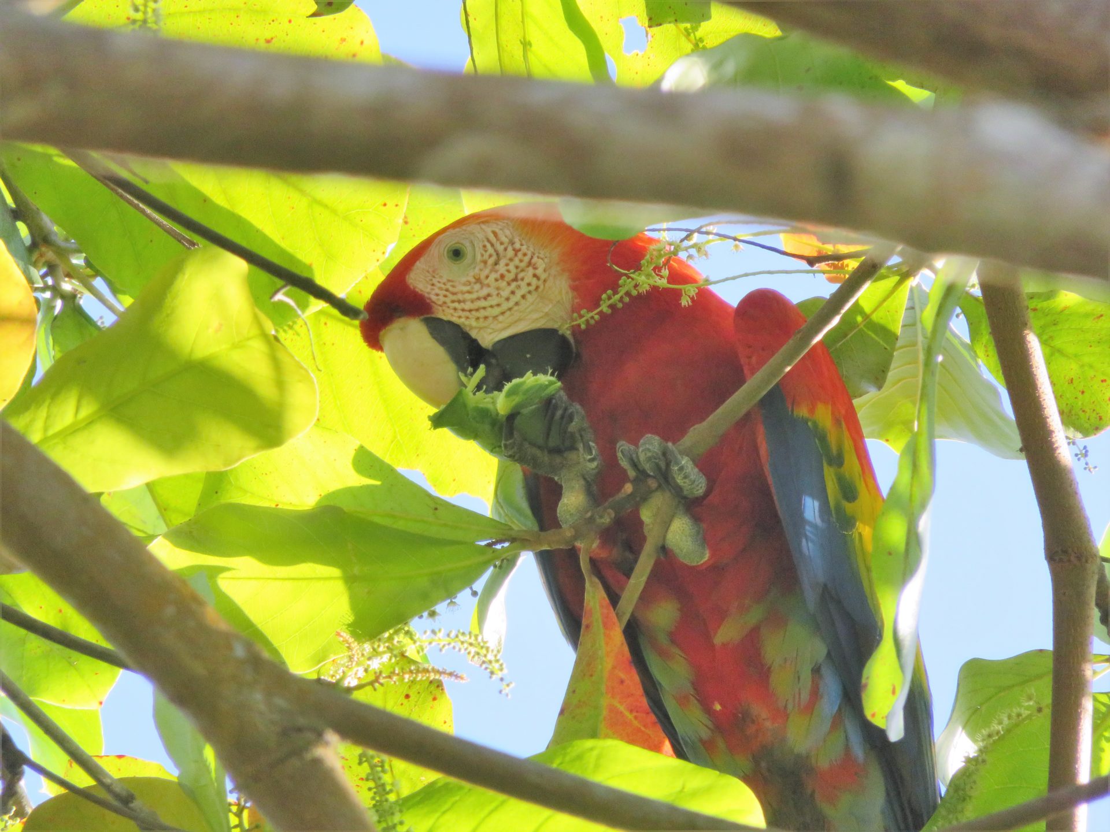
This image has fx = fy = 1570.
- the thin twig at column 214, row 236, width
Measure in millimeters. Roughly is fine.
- 6 mm.
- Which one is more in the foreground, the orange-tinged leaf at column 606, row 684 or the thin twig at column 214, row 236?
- The thin twig.
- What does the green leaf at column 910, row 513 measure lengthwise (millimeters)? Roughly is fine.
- 225 mm.
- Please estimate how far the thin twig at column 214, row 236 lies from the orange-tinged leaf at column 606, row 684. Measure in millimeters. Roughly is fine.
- 328 mm.
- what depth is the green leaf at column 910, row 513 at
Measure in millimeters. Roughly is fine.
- 749 mm.
